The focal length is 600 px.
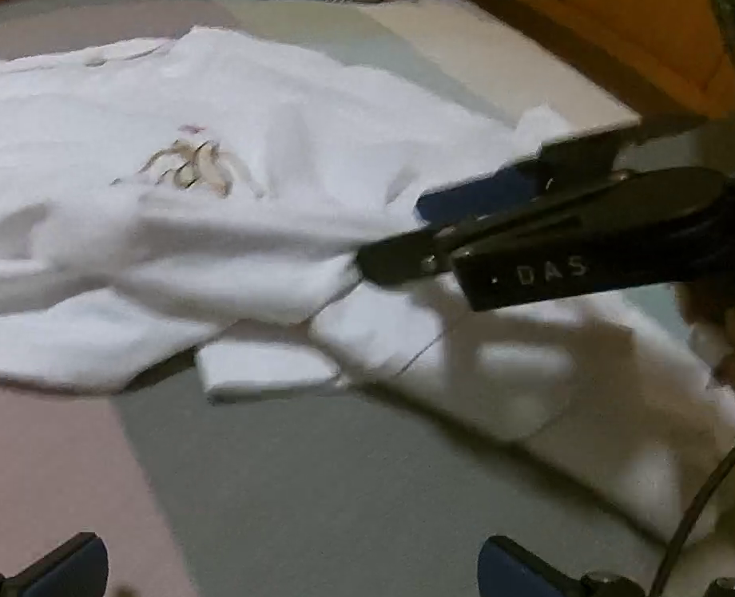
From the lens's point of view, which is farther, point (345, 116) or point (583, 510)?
point (345, 116)

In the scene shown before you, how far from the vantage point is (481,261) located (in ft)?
0.57

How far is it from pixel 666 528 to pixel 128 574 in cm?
21.6

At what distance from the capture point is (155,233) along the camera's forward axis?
209 mm

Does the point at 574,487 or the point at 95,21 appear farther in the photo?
the point at 95,21

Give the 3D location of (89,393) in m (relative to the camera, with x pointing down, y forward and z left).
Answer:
(0.032, 0.197, 0.100)

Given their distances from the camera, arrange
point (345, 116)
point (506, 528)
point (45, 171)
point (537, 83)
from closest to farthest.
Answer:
point (506, 528), point (45, 171), point (345, 116), point (537, 83)

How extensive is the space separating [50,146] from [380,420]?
23.2 cm

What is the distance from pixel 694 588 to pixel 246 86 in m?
0.40

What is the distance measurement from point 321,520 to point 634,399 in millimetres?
146

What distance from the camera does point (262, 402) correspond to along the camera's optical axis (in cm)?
21.6

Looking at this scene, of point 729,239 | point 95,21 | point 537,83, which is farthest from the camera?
point 537,83

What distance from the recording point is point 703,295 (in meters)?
0.18

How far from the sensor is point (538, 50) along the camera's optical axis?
789mm

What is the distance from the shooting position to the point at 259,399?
218 mm

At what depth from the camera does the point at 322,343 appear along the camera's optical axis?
231 mm

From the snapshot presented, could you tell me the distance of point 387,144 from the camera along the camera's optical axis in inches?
14.55

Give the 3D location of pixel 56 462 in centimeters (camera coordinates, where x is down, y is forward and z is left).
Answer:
(5.2, 17.3, 10.3)

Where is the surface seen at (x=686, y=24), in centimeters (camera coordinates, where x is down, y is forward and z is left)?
(-38.0, 65.2, -43.0)

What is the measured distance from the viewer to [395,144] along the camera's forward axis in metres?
0.38

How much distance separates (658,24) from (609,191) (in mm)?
706

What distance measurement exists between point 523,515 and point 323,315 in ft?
0.36

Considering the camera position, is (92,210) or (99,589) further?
(92,210)
